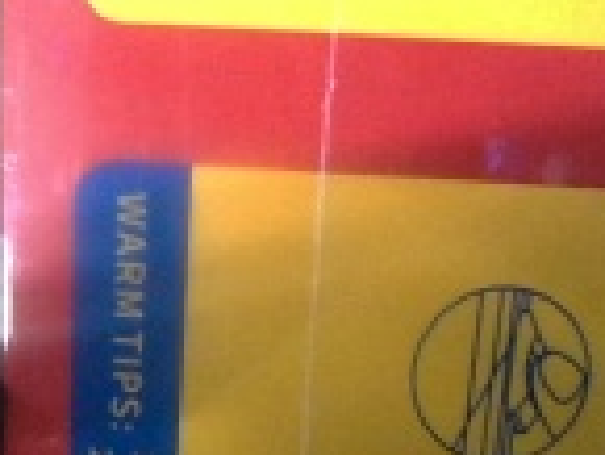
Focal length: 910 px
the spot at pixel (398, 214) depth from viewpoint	0.07 meters
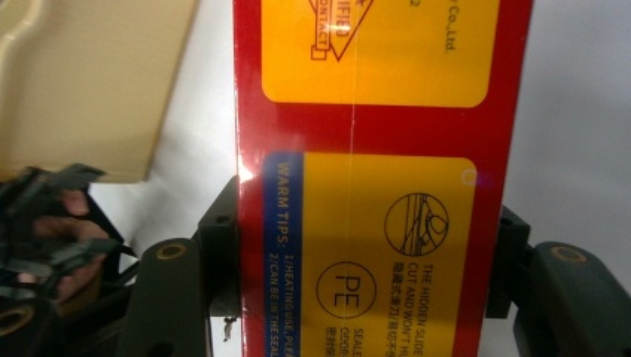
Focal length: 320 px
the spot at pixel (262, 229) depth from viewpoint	0.07 meters
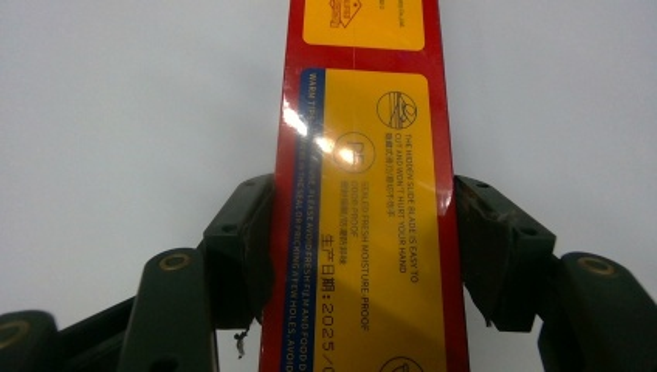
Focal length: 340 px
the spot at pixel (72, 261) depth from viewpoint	0.14 meters
